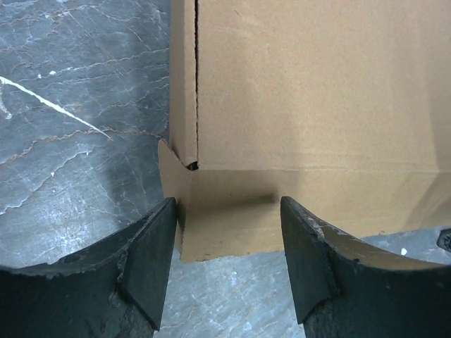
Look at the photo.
### Is the gripper lined up with the cardboard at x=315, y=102 to within 1 inch?
no

### Along the approach direction, how far must the gripper still advance to reach the cardboard? Report lengths in inches.
around 1.8 inches

